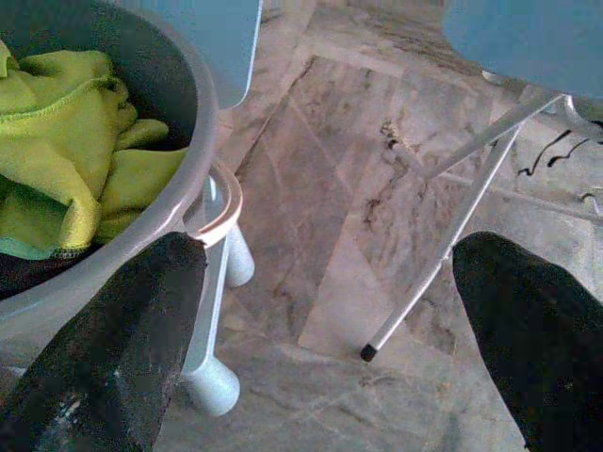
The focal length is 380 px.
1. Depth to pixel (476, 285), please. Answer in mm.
around 90 mm
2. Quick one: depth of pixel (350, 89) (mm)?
around 1219 mm
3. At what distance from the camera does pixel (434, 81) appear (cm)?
around 128.8 cm
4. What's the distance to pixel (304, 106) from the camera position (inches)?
around 45.5 in
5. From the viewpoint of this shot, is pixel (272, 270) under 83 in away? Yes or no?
yes
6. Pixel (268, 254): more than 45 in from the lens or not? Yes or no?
no
